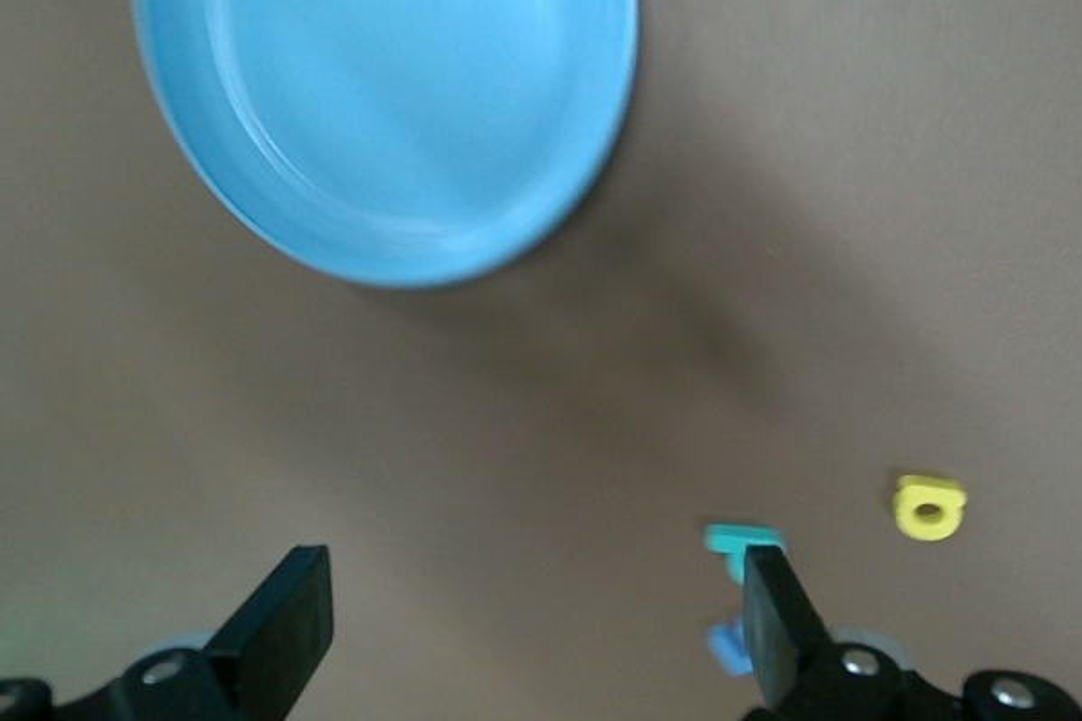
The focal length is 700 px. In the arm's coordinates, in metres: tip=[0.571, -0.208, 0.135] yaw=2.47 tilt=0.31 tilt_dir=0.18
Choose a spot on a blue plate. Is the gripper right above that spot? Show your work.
Blue plate: at (391, 38)
Going straight down, the gripper lands at: (627, 338)
Offset right in the picture ≈ -0.093 m
Offset up in the picture ≈ 0.120 m
Picture right, in the arm's axes = (cos(yaw), sin(yaw)) = (cos(2.47), sin(2.47)) = (-0.783, 0.622)
Picture up, in the arm's axes = (-sin(yaw), cos(yaw)) = (-0.622, -0.783)
Move = offset right * picture right + offset up * picture up = -0.093 * (-0.783, 0.622) + 0.120 * (-0.622, -0.783) = (-0.002, -0.152) m
Target = tip + move = (0.571, -0.208) + (-0.002, -0.152) = (0.569, -0.360) m
Length of the move = sqrt((-0.002)^2 + (-0.152)^2) = 0.152 m
Lined up (within 0.02 m)? 0.152 >= 0.02, so no
